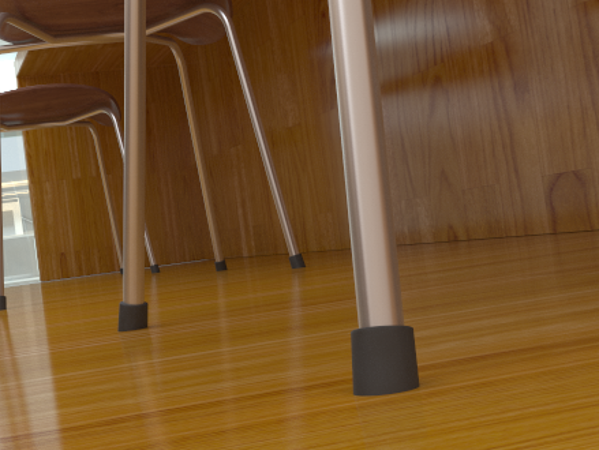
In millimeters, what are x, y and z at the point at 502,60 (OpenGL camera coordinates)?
(263, 213, -1560)

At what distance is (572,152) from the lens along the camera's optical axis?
1.43 m

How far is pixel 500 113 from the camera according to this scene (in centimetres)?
159

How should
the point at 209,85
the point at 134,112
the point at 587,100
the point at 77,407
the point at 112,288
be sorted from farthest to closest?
the point at 209,85 → the point at 112,288 → the point at 587,100 → the point at 134,112 → the point at 77,407

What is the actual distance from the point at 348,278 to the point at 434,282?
228 millimetres

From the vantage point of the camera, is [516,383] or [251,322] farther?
[251,322]

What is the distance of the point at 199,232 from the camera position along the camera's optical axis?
11.1 ft

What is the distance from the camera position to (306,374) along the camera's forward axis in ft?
1.23

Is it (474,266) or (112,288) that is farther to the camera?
(112,288)

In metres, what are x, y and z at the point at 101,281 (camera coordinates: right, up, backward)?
(-0.37, -0.11, -2.26)

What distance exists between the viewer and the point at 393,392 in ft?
1.01

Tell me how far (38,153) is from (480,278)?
2.64m

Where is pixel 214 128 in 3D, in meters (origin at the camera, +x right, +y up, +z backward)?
(-0.22, 0.25, -3.08)

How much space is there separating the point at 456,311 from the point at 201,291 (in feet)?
2.10

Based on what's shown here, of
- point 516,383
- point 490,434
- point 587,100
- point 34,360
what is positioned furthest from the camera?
point 587,100

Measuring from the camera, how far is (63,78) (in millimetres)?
3280

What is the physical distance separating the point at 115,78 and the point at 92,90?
3.01 feet

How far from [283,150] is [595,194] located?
1.21m

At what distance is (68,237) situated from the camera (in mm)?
3267

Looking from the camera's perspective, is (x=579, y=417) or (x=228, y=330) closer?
(x=579, y=417)

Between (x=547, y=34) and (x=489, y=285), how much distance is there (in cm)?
83

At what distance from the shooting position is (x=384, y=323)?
314 mm

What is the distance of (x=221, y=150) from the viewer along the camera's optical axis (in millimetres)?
3037
